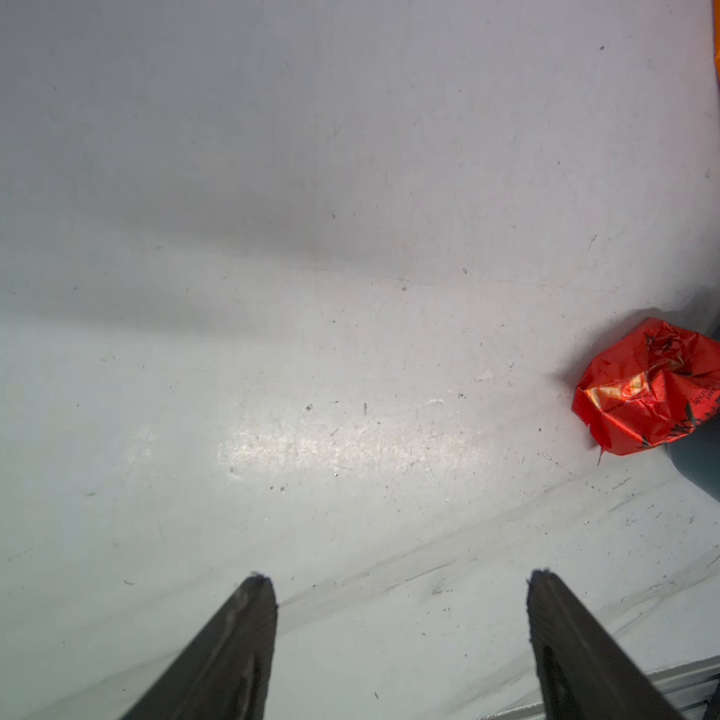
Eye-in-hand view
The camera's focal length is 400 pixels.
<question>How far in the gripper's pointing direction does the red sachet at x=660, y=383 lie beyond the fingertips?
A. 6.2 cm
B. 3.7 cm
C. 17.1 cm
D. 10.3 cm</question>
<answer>D. 10.3 cm</answer>
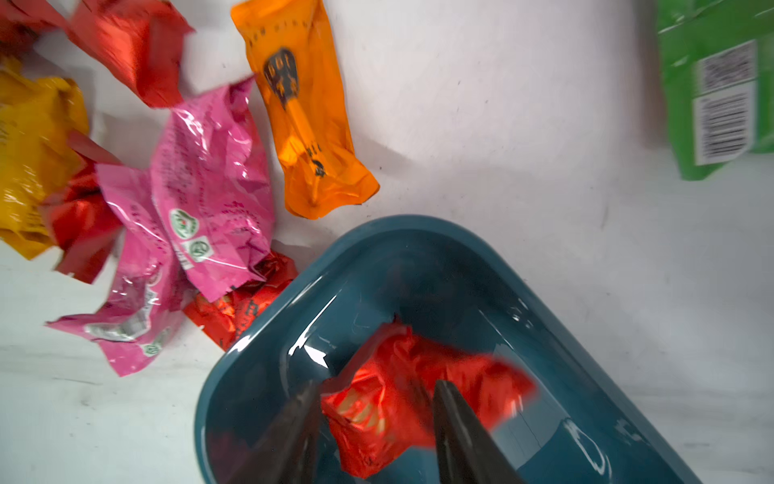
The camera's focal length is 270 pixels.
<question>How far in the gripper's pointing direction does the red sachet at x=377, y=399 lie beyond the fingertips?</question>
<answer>0.6 cm</answer>
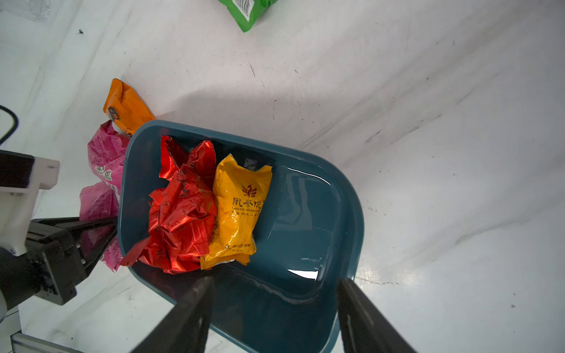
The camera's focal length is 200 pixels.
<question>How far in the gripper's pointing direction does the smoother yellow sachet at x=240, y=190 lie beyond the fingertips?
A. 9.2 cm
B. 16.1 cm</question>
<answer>A. 9.2 cm</answer>
